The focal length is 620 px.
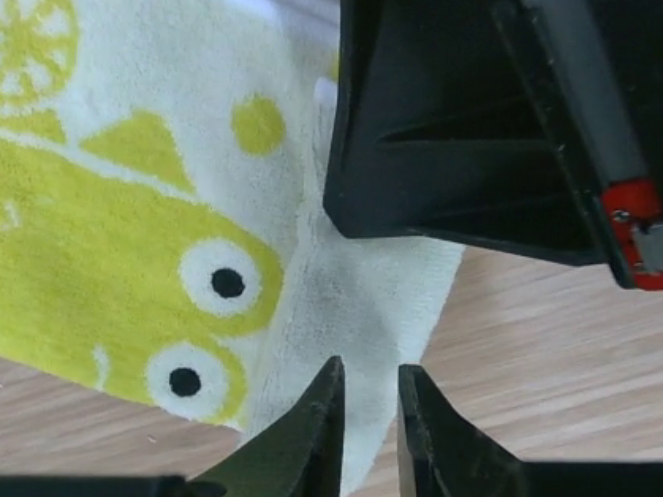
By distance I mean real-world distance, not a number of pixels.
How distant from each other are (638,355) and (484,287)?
52 millimetres

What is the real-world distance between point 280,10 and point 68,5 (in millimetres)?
52

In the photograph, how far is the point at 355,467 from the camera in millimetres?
198

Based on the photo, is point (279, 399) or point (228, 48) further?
point (279, 399)

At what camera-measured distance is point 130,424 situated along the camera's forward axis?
0.211 metres

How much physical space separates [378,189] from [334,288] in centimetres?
4.2

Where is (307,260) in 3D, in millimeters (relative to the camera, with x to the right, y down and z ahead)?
(-6, 4, 174)

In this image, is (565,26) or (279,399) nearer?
(565,26)

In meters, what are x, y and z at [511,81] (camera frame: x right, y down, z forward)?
(0.031, -0.028, 0.105)

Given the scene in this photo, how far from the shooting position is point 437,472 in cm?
7.9

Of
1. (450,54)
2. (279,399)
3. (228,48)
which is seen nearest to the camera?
(450,54)

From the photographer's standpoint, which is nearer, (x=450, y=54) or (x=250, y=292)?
(x=450, y=54)

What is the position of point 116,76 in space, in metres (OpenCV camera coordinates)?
(-0.054, -0.043, 0.166)

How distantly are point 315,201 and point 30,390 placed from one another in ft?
0.399

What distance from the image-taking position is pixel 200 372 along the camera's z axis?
0.185 meters

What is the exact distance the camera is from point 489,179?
124 mm

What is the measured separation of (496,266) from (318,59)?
0.244 feet

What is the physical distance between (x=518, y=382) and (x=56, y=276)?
13.9 centimetres

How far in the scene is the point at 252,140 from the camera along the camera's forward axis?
166 millimetres

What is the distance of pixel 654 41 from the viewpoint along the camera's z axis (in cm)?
6.4

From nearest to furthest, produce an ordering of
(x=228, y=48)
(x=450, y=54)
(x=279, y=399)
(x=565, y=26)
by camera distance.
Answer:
(x=565, y=26), (x=450, y=54), (x=228, y=48), (x=279, y=399)

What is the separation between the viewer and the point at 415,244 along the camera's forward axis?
0.172 meters

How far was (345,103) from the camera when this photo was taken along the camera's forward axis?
128mm
